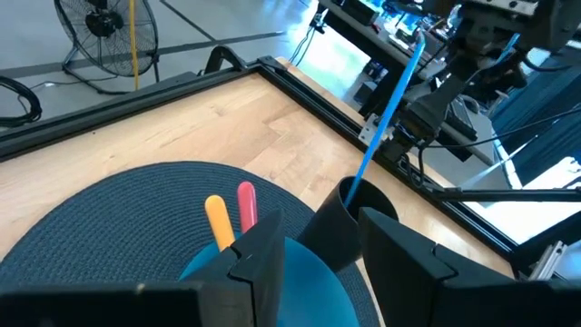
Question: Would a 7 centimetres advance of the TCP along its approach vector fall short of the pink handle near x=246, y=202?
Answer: Yes

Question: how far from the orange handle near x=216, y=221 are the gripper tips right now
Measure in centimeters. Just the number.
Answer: 16.3

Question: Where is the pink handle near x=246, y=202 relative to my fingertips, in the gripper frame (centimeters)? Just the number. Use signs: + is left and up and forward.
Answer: [5.4, -6.9, 14.9]

